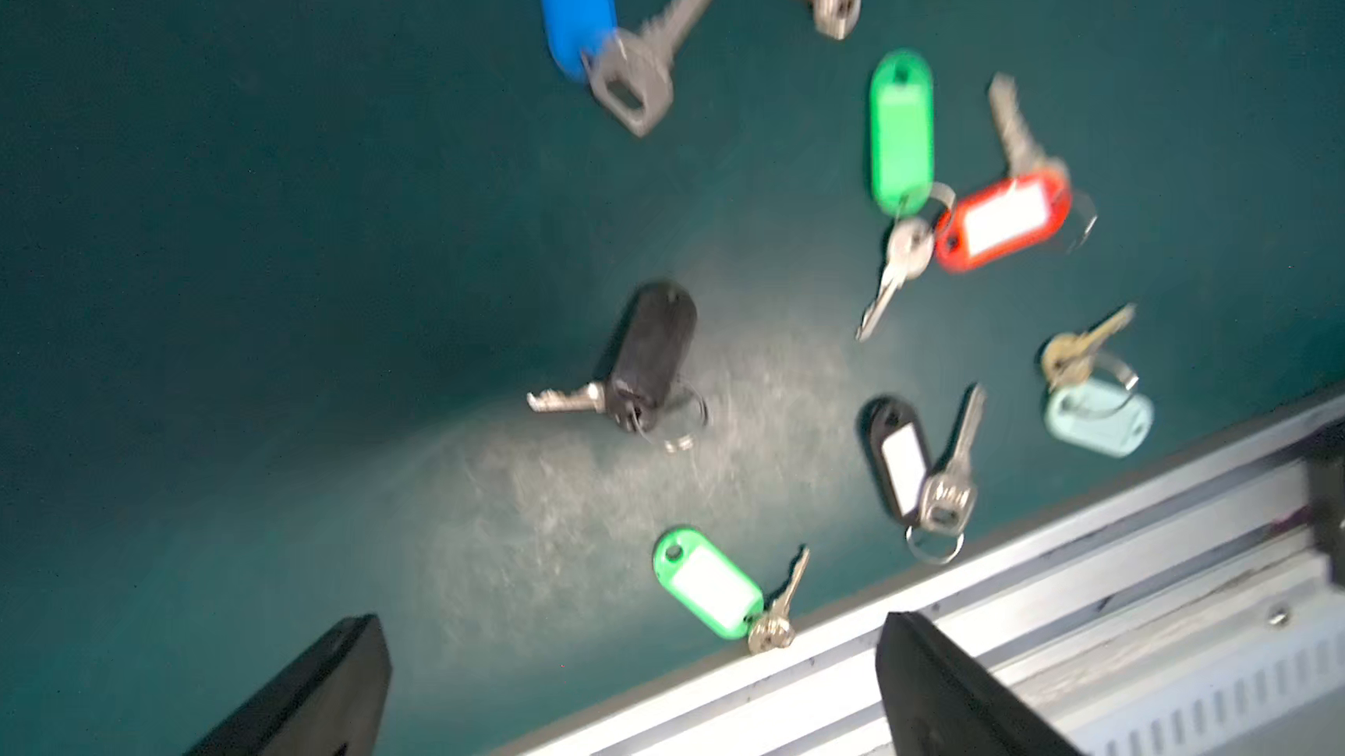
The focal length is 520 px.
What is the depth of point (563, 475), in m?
0.182
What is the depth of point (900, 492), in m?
0.197
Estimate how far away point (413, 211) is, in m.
0.164
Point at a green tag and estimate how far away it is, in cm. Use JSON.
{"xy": [699, 575], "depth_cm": 19.2}
